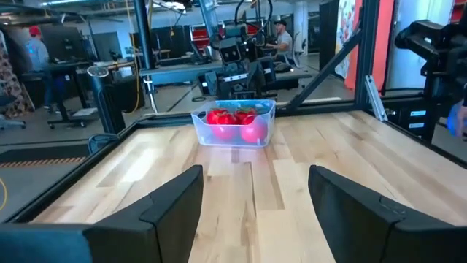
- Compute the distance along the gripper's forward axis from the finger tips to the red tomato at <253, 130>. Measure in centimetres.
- 41.6 centimetres
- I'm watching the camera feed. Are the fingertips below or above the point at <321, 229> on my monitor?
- above
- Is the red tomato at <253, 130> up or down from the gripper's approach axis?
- down
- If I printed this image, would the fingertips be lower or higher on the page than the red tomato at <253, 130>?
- lower
